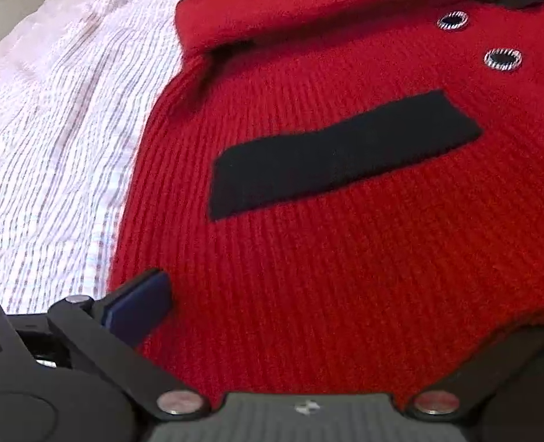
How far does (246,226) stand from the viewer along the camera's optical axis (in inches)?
6.92

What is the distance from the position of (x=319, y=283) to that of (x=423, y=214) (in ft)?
0.146

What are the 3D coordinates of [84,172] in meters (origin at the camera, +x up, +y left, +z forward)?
(0.030, 0.126, 0.271)

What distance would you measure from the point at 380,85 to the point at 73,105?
0.266m

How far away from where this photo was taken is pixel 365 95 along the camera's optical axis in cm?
21.7

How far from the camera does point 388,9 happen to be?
27.0cm

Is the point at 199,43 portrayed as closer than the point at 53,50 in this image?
Yes

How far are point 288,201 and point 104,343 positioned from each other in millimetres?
111

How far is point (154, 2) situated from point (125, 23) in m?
0.057

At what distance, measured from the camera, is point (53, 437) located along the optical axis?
0.174 ft

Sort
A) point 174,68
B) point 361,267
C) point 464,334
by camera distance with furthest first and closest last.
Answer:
point 174,68 > point 361,267 > point 464,334

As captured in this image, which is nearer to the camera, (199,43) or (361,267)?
(361,267)

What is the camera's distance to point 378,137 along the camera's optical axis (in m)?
0.187

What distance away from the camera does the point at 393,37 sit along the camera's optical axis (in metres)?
0.260

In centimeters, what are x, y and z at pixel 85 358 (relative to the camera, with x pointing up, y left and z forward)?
(-2.8, 3.7, 7.8)

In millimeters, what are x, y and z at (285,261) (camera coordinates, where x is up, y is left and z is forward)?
(-14, -5, 157)

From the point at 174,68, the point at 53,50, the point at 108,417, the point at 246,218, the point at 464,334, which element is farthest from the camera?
the point at 53,50

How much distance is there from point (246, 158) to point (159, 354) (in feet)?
0.336

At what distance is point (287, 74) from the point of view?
0.261 m

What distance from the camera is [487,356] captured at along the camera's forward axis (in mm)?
73

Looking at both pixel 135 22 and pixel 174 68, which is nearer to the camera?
pixel 174 68

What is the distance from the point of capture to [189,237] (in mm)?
183

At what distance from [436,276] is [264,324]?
57mm
